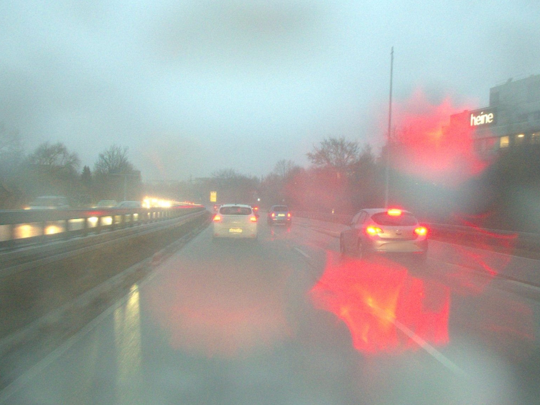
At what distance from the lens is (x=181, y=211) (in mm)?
34038

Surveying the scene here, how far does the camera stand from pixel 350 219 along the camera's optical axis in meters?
14.4

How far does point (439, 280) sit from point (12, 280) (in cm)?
980

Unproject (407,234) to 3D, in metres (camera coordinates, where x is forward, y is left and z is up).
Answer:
(14.33, -3.44, -0.76)

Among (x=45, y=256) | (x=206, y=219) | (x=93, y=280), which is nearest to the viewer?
(x=45, y=256)

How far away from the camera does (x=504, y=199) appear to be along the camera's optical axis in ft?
94.1

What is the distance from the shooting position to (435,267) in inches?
558

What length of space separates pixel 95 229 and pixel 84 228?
1.12 metres

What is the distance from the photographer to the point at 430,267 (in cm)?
1422

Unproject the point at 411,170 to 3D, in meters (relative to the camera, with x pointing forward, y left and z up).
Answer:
(14.31, -3.53, 0.75)

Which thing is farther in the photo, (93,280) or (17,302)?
(93,280)

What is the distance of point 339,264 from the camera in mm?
14411

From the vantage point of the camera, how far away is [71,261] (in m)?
12.9

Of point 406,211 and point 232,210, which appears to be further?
point 232,210

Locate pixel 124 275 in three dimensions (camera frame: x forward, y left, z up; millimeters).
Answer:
(11483, 2938, -1403)

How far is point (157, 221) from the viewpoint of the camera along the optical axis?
2323cm

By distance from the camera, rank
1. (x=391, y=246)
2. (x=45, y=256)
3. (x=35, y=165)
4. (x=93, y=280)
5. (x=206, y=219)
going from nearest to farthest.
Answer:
(x=45, y=256) < (x=93, y=280) < (x=391, y=246) < (x=206, y=219) < (x=35, y=165)

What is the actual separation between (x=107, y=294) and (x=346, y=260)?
22.1ft

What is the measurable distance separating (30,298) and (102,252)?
5.75 m

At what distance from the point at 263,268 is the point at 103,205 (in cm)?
3399

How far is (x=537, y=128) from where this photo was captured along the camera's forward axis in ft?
86.7

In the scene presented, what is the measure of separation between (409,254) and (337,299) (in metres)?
5.30
